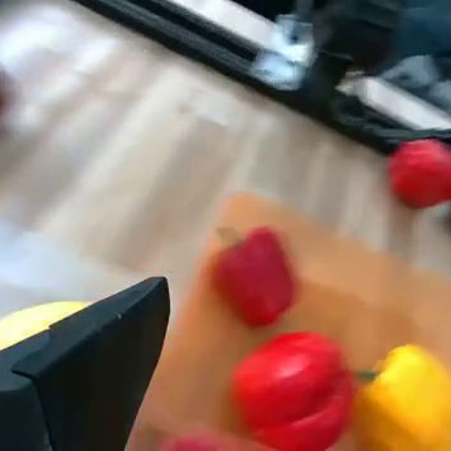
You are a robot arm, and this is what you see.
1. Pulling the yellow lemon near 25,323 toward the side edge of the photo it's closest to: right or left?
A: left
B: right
A
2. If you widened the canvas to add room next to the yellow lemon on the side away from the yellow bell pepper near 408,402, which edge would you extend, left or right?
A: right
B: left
B
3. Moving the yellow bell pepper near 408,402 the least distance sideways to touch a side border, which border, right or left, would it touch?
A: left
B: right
B
